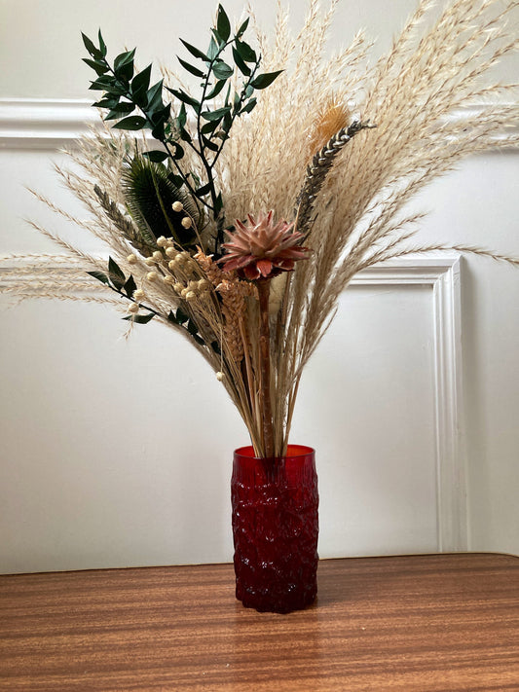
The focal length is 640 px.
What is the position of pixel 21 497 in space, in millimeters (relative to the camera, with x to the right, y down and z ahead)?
(-387, 247, 1039)

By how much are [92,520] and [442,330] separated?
2.18 ft

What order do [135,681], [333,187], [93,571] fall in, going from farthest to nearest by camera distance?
[93,571], [333,187], [135,681]

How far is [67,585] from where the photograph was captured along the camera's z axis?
0.91m

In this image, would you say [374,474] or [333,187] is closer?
[333,187]

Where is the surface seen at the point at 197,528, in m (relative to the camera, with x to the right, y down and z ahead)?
(-0.10, 0.30, 1.06)

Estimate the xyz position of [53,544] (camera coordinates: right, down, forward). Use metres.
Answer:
(-0.34, 0.32, 1.04)

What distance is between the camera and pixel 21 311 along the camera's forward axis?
104 centimetres

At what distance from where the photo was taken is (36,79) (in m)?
1.03

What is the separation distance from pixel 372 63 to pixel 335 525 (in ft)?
2.53

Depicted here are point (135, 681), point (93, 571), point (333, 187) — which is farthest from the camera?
point (93, 571)

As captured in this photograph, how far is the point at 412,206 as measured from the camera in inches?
42.3

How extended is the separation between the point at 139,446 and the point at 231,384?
317mm

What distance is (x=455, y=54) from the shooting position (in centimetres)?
74

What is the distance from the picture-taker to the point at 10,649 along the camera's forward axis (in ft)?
2.37

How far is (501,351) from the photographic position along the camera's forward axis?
1.09 meters

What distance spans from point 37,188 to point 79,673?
731mm

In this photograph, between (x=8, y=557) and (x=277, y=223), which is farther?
(x=8, y=557)

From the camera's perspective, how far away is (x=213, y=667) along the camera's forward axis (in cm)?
67

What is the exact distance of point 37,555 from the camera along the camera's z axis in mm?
1041

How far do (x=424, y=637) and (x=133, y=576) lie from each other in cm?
42

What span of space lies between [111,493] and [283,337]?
0.45 meters

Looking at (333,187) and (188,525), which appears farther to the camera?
(188,525)
